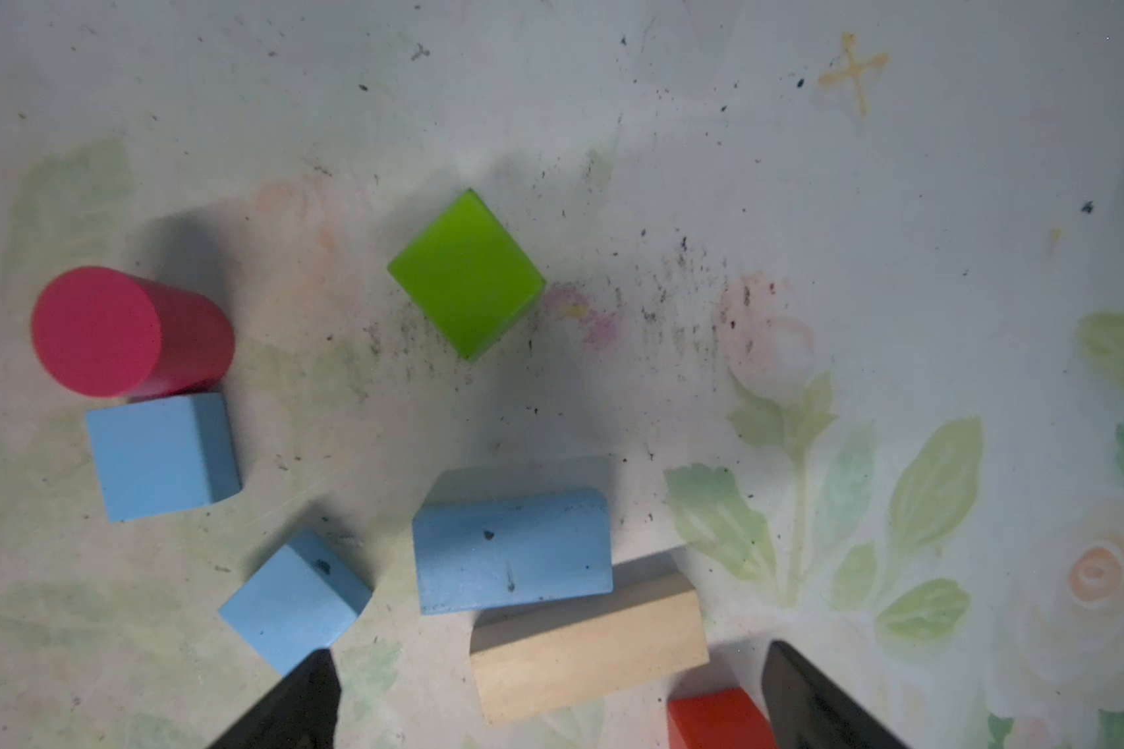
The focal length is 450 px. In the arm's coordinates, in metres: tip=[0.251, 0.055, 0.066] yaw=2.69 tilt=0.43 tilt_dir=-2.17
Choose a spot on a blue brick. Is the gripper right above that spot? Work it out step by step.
Blue brick: at (512, 552)
Going straight down, the gripper lands at: (534, 577)
Error right in the picture ~ -0.007 m
Error up in the picture ~ 0.008 m
Picture right, in the arm's axes = (cos(yaw), sin(yaw)) = (cos(2.69), sin(2.69)) = (-0.900, 0.436)
Picture up, in the arm's axes = (-sin(yaw), cos(yaw)) = (-0.436, -0.900)
Move = error right * picture right + error up * picture up = -0.007 * (-0.900, 0.436) + 0.008 * (-0.436, -0.900) = (0.003, -0.010) m
New position = tip + move = (0.251, 0.055) + (0.003, -0.010) = (0.254, 0.045) m
Distance to move = sqrt(0.003**2 + (-0.010)**2) = 0.010 m
Lined up (within 0.02 m)? 0.010 < 0.02, so yes
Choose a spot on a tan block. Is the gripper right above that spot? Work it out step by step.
Tan block: at (587, 645)
Going straight down, the gripper lands at: (534, 577)
Error right in the picture ~ 0.018 m
Error up in the picture ~ -0.023 m
Picture right, in the arm's axes = (cos(yaw), sin(yaw)) = (cos(2.69), sin(2.69)) = (-0.900, 0.436)
Picture up, in the arm's axes = (-sin(yaw), cos(yaw)) = (-0.436, -0.900)
Move = error right * picture right + error up * picture up = 0.018 * (-0.900, 0.436) + (-0.023) * (-0.436, -0.900) = (-0.006, 0.029) m
New position = tip + move = (0.251, 0.055) + (-0.006, 0.029) = (0.245, 0.084) m
Distance to move = sqrt((-0.006)**2 + 0.029**2) = 0.030 m
Lined up (within 0.02 m)? 0.030 >= 0.02, so no
